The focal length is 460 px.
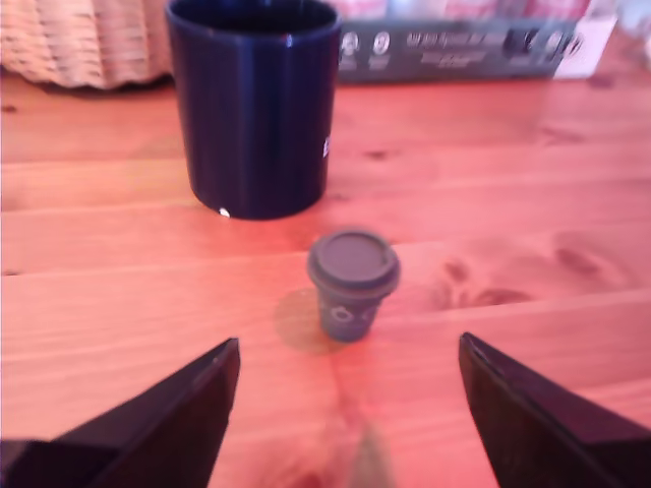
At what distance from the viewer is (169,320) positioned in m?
0.196

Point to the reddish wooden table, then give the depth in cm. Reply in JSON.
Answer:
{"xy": [528, 183], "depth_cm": 29.7}

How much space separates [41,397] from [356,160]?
0.215 meters

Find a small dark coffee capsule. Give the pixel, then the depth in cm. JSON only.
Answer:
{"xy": [352, 283], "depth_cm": 16.5}

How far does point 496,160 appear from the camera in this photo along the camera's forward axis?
31.7 cm

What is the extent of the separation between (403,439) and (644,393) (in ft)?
0.340

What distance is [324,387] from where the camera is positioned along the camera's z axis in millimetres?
179

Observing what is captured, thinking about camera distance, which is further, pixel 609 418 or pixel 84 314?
pixel 84 314

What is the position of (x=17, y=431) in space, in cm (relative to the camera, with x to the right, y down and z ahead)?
(-10.4, 6.4, 15.8)

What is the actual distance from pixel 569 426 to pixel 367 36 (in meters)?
0.342

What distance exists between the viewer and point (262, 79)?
0.649 feet

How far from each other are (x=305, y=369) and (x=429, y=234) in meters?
0.109

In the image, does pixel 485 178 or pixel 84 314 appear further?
pixel 485 178

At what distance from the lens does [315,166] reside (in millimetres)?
247

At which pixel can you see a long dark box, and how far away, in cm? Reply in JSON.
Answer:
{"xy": [459, 51], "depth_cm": 39.0}

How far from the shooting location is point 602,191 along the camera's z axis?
0.972 feet

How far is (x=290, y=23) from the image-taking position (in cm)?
25.0

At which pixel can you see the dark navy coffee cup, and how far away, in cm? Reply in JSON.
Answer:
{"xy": [254, 111], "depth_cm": 20.7}

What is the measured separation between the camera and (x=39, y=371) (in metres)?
0.175

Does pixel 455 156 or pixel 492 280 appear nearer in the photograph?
pixel 492 280

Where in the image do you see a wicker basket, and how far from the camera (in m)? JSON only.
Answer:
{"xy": [81, 40], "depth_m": 0.300}

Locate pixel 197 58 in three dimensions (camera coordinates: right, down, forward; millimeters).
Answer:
(-54, -79, 197)
